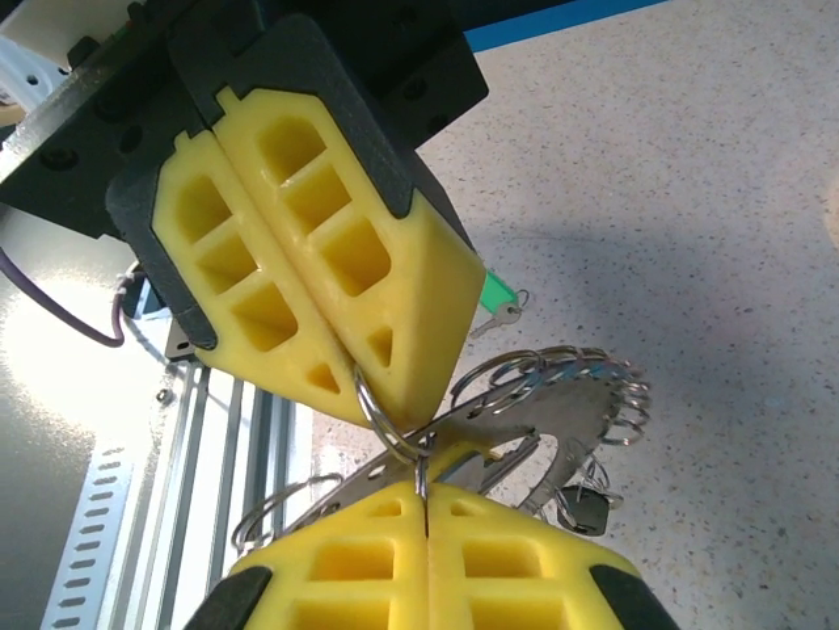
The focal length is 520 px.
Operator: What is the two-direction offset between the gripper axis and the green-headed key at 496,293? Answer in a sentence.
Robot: In the gripper frame, pointing the fingers straight at the green-headed key at 496,293 calls for a shift of 0.051m to the right and 0.075m down.
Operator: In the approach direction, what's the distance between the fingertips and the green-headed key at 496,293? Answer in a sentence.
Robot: The remaining forward travel before the fingers are even with the green-headed key at 496,293 is 0.276m.
